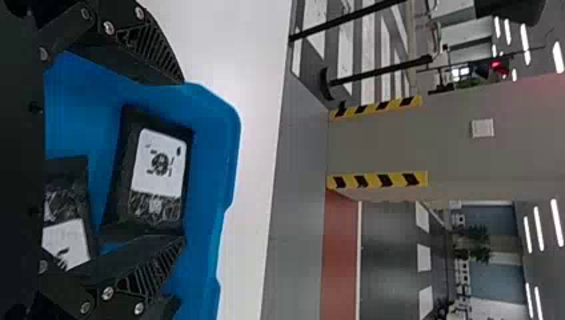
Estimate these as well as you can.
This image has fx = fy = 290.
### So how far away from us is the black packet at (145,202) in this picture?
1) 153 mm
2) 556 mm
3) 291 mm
3

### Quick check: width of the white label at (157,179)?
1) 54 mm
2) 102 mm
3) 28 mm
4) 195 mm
1

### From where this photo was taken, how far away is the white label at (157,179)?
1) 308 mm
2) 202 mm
1

